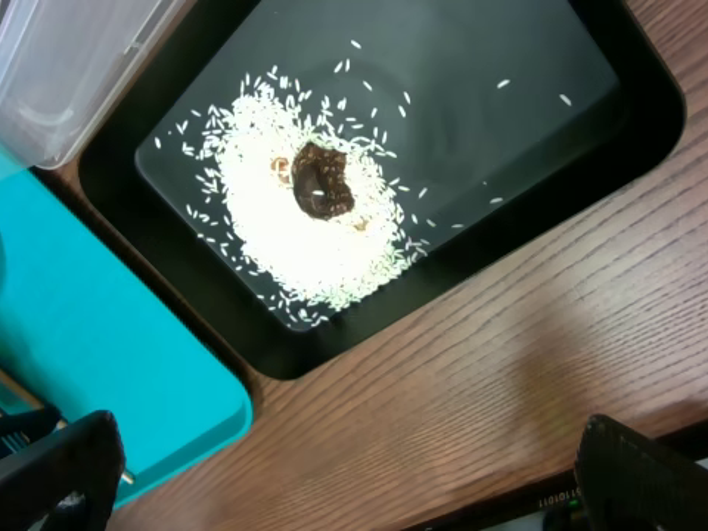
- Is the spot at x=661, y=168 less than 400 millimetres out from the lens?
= Yes
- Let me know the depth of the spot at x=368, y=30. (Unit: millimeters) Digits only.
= 240
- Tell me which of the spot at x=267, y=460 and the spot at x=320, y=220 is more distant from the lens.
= spot at x=267, y=460
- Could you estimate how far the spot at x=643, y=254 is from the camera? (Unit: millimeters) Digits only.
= 263
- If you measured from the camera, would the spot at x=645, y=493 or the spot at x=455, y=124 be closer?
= spot at x=645, y=493
